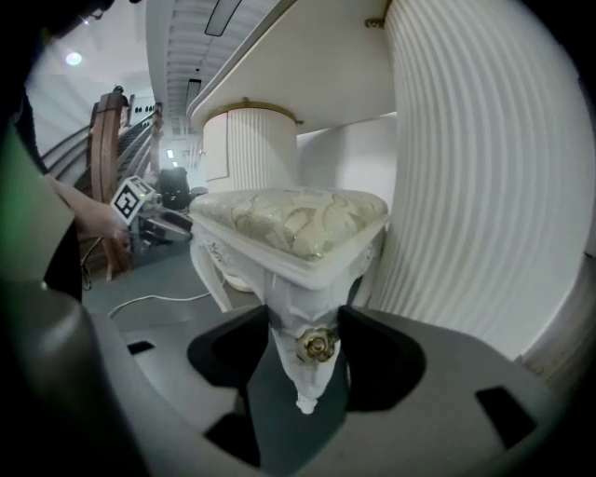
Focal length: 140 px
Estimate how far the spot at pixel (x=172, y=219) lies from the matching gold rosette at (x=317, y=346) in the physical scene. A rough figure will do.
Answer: 361 mm
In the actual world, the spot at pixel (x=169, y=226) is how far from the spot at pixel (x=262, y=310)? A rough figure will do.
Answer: 297 mm
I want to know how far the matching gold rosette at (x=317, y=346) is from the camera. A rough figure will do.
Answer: 75 mm
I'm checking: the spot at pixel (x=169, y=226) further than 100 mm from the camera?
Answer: yes
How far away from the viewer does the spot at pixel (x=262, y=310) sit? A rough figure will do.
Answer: 82 mm
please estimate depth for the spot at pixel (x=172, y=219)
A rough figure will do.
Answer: 251 mm
